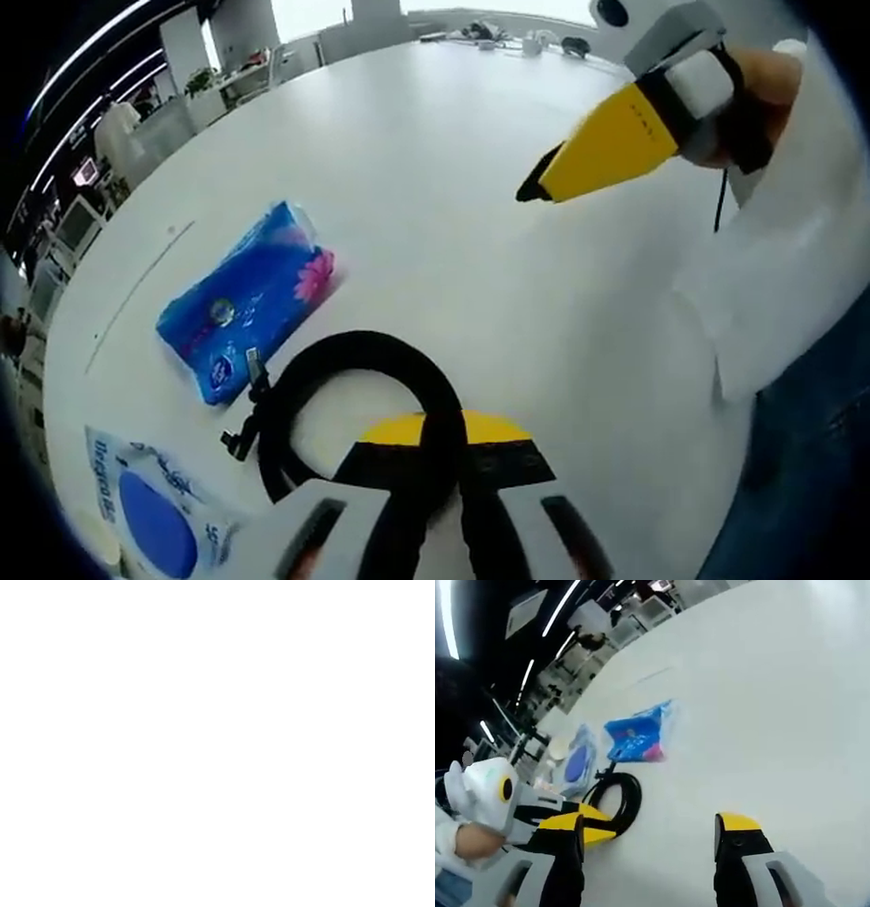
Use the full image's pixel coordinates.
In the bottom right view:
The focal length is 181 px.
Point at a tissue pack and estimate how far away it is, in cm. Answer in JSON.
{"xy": [639, 733], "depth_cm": 29.3}
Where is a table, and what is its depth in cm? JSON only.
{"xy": [789, 689], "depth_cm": 15.6}
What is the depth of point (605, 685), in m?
0.757
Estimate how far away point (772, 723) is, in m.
0.153
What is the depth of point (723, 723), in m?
0.202
